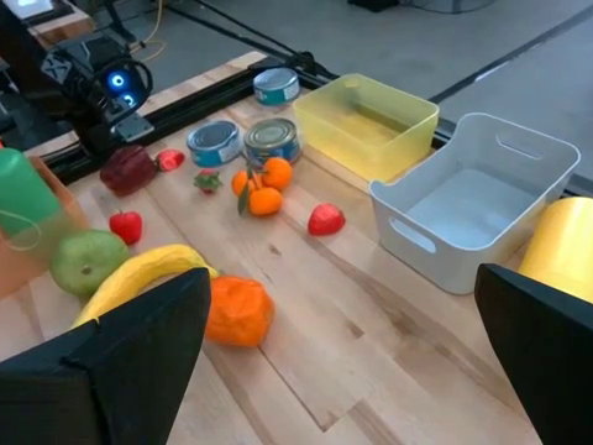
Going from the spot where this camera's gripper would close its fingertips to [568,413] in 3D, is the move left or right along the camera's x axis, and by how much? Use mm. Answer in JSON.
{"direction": "right", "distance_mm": 35}

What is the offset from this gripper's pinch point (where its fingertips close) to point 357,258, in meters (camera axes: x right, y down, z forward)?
(0.054, 0.023, 0.345)

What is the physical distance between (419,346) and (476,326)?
57 millimetres

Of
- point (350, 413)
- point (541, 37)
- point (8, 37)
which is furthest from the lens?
point (541, 37)

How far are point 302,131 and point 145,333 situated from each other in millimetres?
592

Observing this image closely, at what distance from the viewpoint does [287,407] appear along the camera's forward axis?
35.1 centimetres

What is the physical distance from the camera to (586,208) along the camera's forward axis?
1.154ft

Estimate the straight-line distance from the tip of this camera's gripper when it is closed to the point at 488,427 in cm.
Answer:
28.2

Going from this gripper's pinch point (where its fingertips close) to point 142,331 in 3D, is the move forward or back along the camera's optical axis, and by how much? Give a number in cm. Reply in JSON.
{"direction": "back", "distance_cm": 3.4}

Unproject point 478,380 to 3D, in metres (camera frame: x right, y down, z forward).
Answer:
(0.155, 0.134, 0.336)

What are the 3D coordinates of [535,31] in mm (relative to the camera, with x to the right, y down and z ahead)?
(1680, -1341, 2720)

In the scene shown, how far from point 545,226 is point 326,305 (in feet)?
0.72

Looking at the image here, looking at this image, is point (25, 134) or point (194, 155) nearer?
point (194, 155)

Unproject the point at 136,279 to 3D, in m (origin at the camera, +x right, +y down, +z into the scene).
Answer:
(-0.179, 0.064, 0.460)

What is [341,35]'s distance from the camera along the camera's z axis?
3230mm

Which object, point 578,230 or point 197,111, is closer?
point 578,230

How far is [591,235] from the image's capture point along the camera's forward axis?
13.16 inches

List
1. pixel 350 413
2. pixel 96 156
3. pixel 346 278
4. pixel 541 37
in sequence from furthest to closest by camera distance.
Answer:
pixel 541 37 → pixel 96 156 → pixel 346 278 → pixel 350 413

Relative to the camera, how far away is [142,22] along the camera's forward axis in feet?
12.91

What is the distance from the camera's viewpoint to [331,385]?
1.174ft

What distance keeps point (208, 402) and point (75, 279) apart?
205 millimetres

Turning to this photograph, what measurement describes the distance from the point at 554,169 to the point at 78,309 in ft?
1.83

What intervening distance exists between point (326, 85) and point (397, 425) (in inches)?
18.89

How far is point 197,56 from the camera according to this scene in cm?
321.7

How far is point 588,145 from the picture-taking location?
1.82 meters

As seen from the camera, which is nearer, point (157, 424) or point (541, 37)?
point (157, 424)

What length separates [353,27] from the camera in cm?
329.3
